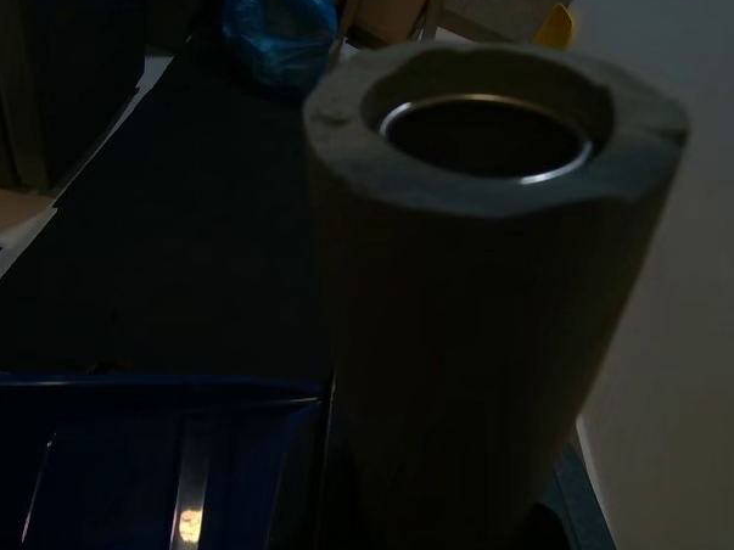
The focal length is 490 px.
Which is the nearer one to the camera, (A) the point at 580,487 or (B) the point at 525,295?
(B) the point at 525,295

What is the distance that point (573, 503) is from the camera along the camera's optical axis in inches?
2.62

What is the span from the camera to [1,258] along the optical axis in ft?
2.84

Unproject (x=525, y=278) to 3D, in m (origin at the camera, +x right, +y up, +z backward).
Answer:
(0.014, 0.000, -0.045)

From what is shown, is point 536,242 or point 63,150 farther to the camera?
point 63,150

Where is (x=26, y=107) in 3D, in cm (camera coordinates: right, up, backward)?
(-56.4, 27.7, -82.1)

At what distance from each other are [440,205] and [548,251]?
0.01 meters

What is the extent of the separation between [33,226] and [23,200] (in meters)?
0.07

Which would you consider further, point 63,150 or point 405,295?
point 63,150

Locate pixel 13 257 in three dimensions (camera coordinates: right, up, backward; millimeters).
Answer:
(-622, 31, -874)

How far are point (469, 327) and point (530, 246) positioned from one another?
10 mm

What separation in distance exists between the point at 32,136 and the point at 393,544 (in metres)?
1.03

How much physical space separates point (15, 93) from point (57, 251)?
273 mm

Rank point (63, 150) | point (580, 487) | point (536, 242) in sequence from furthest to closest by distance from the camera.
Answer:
point (63, 150)
point (580, 487)
point (536, 242)

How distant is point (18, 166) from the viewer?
91.1 centimetres

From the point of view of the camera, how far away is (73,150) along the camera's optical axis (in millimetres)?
995

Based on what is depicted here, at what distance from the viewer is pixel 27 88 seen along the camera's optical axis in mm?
795

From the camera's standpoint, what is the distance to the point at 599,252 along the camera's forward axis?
0.149 feet

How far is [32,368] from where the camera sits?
76.2cm

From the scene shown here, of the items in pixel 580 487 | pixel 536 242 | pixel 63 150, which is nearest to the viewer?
pixel 536 242

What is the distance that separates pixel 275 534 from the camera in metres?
0.07

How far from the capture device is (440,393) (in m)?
0.05

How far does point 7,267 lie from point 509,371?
1.03 m
